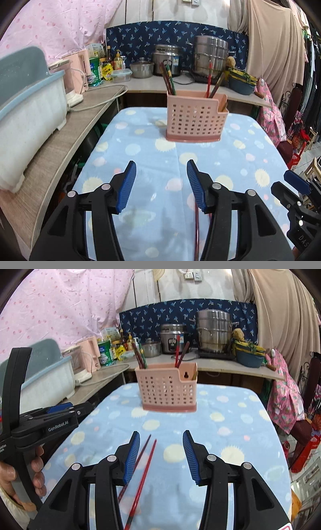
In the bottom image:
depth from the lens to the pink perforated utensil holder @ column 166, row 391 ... 37.5 centimeters
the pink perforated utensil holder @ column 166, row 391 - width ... 18.1 centimeters
